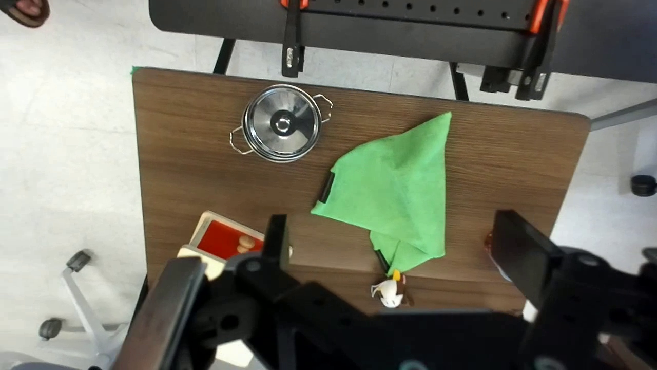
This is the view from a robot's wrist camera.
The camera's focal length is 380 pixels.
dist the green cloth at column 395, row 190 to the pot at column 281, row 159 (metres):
0.160
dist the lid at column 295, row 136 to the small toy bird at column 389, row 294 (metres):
0.285
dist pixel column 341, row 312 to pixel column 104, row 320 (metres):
1.802
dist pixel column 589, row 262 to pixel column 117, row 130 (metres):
1.373
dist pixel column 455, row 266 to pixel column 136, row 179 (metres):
1.124
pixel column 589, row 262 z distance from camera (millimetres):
117
